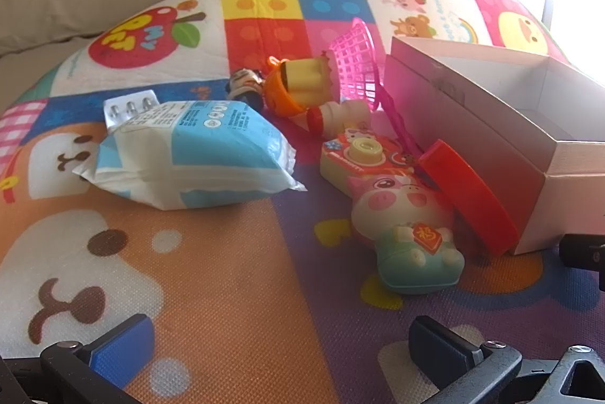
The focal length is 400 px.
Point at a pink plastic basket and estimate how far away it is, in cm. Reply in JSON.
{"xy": [356, 59], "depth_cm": 29.1}
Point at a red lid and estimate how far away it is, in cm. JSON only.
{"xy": [470, 198], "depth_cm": 17.2}
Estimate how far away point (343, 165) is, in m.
0.22
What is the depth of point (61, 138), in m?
0.30
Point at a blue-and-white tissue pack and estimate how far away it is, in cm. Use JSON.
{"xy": [194, 155], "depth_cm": 19.7}
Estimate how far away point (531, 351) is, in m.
0.14
